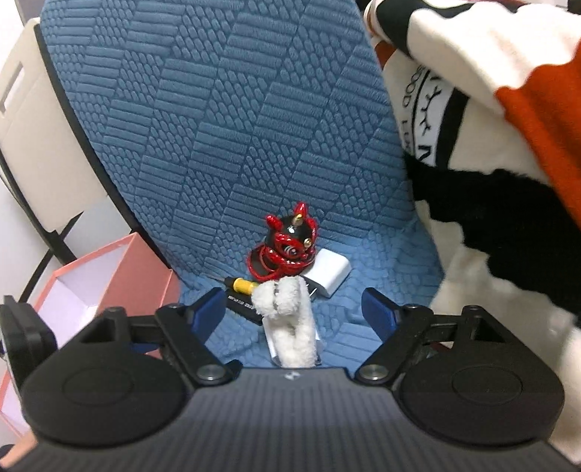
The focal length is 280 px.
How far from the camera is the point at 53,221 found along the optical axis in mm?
380

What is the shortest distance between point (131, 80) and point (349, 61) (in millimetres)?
220

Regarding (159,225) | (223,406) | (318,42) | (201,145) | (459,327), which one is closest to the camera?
(223,406)

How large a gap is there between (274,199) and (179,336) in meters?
0.25

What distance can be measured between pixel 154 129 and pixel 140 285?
194mm

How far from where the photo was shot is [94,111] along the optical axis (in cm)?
23.5

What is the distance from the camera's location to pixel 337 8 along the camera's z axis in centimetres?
18.7

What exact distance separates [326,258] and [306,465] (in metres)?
0.27

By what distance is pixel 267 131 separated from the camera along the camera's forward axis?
0.26 meters

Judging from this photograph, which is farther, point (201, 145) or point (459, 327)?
point (201, 145)

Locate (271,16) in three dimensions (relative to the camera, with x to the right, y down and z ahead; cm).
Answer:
(-1.7, -19.8, 19.4)

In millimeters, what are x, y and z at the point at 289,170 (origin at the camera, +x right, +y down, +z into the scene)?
(-1, -69, 289)

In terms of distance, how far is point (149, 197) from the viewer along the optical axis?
1.008ft

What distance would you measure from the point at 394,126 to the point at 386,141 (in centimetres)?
1.8

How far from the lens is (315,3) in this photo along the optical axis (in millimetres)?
184

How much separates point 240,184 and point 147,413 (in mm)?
277

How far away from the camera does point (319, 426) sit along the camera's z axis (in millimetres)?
43

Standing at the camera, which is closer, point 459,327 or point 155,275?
point 459,327

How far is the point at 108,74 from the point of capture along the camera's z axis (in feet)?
0.70

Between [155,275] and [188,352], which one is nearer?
[188,352]

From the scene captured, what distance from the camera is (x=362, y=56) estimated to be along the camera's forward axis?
0.21 meters

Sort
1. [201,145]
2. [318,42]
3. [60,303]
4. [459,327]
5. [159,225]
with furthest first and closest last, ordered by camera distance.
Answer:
1. [60,303]
2. [159,225]
3. [201,145]
4. [318,42]
5. [459,327]

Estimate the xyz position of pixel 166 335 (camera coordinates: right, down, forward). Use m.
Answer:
(-0.036, 0.029, 0.072)
